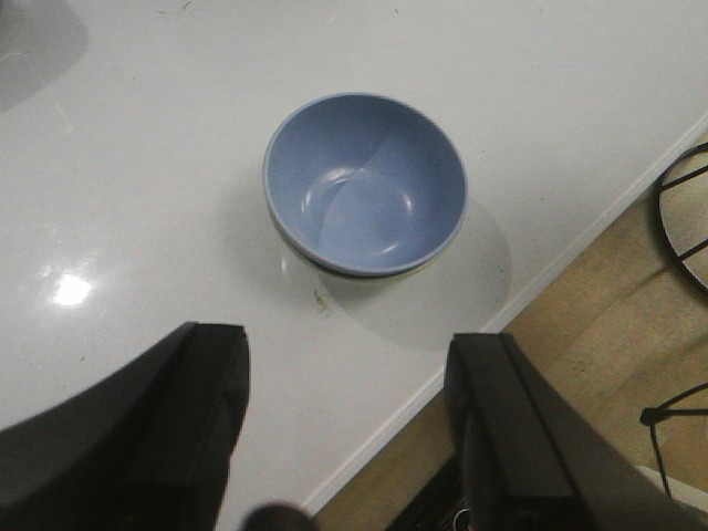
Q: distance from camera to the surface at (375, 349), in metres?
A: 0.378 m
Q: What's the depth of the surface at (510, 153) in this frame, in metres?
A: 0.450 m
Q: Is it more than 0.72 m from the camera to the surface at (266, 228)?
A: nope
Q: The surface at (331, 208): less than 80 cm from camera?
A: yep
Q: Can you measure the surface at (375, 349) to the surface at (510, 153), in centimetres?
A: 20.0 cm
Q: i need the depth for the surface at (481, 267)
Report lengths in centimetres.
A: 40.7 cm
